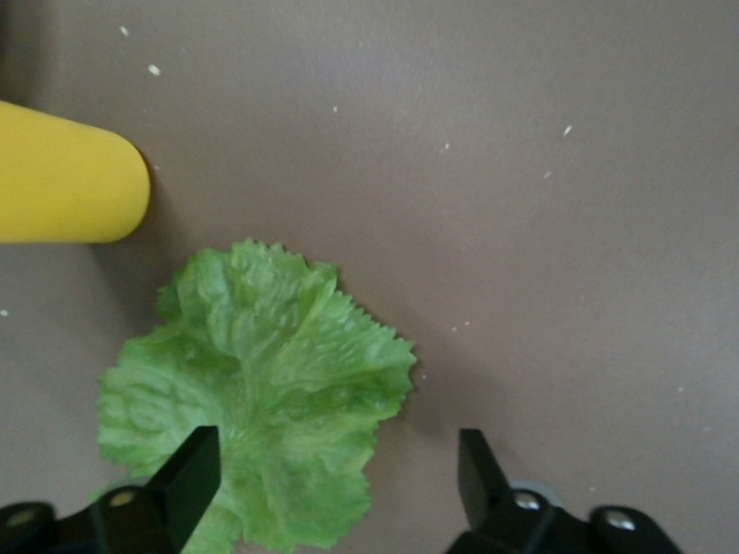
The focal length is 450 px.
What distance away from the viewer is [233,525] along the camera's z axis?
18.6 centimetres

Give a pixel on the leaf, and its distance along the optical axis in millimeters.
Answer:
(260, 381), 173 millimeters

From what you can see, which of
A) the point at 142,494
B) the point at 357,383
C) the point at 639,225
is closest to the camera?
the point at 142,494

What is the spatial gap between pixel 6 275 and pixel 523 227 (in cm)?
23.9

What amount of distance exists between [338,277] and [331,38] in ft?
0.292

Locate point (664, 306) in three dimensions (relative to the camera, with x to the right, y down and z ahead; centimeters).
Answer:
(9.5, 0.9, 14.4)

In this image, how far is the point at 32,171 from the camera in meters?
0.143

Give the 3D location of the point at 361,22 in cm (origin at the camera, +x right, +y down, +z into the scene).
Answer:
(-0.4, -9.3, 16.2)

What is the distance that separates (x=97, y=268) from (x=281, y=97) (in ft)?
0.376

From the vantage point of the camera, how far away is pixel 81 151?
16.0 centimetres

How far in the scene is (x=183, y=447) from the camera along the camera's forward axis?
0.134 meters

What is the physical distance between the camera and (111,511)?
10.2 cm

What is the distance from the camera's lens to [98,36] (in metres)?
0.191

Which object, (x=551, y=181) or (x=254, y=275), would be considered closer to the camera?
(x=551, y=181)

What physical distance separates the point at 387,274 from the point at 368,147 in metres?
0.047

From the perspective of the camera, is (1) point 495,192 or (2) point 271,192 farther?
(2) point 271,192

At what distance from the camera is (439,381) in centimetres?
16.6

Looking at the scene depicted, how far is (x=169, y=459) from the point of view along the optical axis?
126mm
